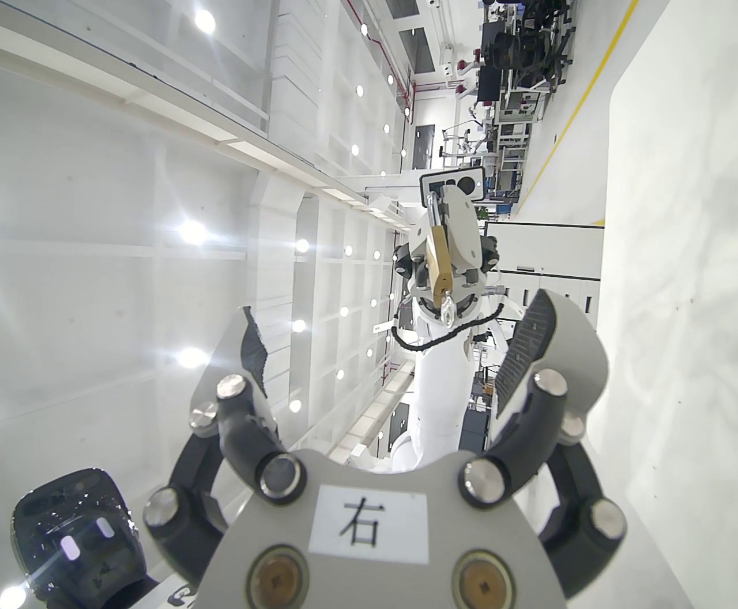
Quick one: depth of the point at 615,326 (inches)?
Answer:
approximately 16.1 inches
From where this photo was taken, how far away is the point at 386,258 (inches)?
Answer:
approximately 279.5 inches
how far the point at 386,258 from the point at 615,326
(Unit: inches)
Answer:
approximately 265.7 inches
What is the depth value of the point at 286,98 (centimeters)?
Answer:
approximately 342.2 centimeters
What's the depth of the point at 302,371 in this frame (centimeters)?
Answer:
approximately 478.1 centimeters
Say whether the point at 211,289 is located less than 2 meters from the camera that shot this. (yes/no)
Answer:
no
